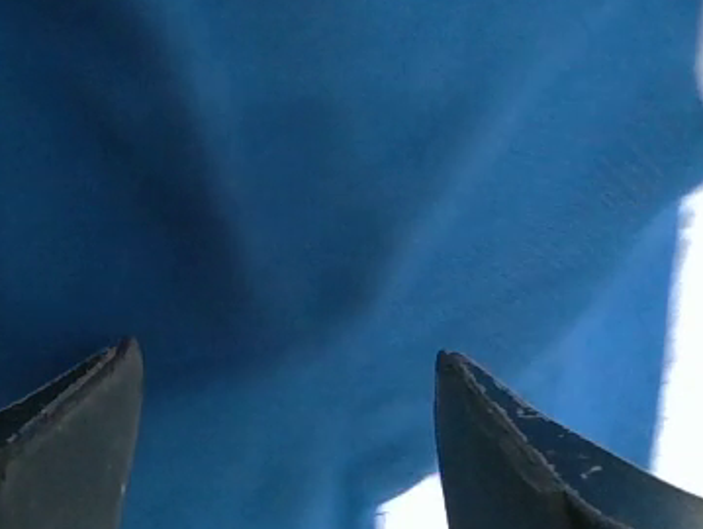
(1) Straight-line distance, the point at (700,202) to the point at (423,210) in millimeters?
Solution: 161 mm
(2) Which is closer: the point at (423,210), the blue cloth at (281,149)?
Solution: the blue cloth at (281,149)
(3) Say the depth of the point at (682,53). [millimeters]
Solution: 225 mm
(4) distance camera the point at (700,202)
[millimeters]
Solution: 296 mm
